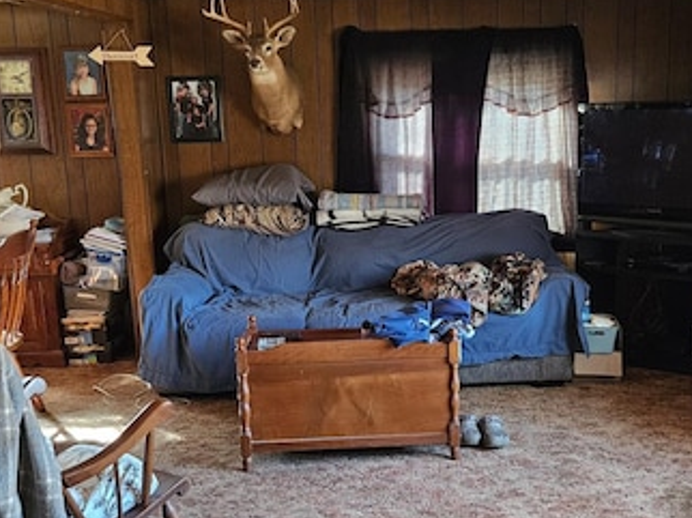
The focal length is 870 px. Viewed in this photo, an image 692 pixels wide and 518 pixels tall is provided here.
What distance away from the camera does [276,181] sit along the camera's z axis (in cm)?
539

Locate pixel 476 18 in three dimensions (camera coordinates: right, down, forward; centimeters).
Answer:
(81, -147, 540)

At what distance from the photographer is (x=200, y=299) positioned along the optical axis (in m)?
4.78

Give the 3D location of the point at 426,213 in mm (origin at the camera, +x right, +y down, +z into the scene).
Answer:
(508, -279, 5445)

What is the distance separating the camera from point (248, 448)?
3.65 metres

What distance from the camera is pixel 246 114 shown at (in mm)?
5668

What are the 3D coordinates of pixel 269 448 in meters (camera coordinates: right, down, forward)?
(-0.31, 0.79, 3.66)

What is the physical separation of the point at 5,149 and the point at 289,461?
3194 millimetres

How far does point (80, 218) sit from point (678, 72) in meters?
3.90

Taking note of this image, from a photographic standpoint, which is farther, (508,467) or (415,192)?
(415,192)

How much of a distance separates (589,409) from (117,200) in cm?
332

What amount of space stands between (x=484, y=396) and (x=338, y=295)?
1044 millimetres

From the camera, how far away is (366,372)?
3592 millimetres

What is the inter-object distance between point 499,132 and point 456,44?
589 millimetres

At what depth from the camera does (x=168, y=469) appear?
3687 mm

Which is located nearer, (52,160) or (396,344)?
(396,344)

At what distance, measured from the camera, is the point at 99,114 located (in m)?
5.71

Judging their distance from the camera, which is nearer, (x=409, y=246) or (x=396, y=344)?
(x=396, y=344)

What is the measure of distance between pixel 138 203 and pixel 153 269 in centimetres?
46

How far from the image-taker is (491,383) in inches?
180

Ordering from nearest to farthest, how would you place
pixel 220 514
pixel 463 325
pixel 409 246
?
pixel 220 514 → pixel 463 325 → pixel 409 246

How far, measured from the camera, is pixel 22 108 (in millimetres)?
5774

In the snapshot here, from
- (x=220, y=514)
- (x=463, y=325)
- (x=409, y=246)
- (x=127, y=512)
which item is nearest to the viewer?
(x=127, y=512)
